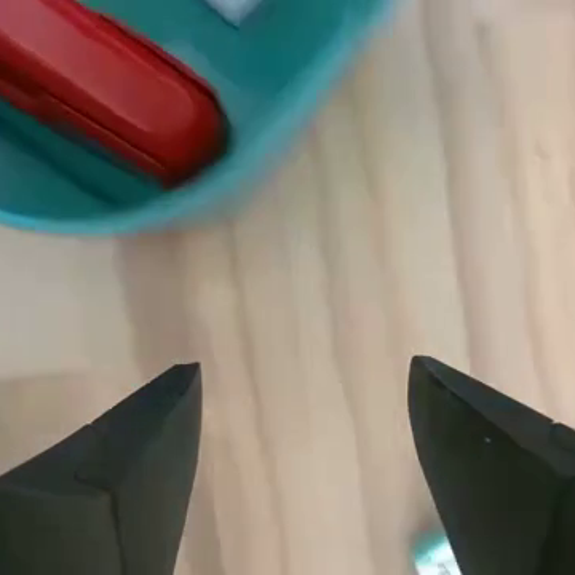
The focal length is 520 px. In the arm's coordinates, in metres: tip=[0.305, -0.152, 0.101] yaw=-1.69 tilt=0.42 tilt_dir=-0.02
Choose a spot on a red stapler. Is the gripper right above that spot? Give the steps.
Red stapler: at (43, 50)
Where the gripper would land: (296, 350)
Offset right in the image: about -0.086 m
Offset up in the image: about 0.103 m
Image right, in the arm's axes = (cos(yaw), sin(yaw)) = (cos(-1.69), sin(-1.69)) = (-0.119, -0.993)
Image up, in the arm's axes = (-sin(yaw), cos(yaw)) = (0.993, -0.119)
Move = offset right * image right + offset up * image up = -0.086 * (-0.119, -0.993) + 0.103 * (0.993, -0.119) = (0.113, 0.073) m
Target = tip + move = (0.305, -0.152) + (0.113, 0.073) = (0.418, -0.079) m
Distance to move = sqrt(0.113^2 + 0.073^2) = 0.135 m
Lined up (within 0.02 m)? 0.135 >= 0.02, so no
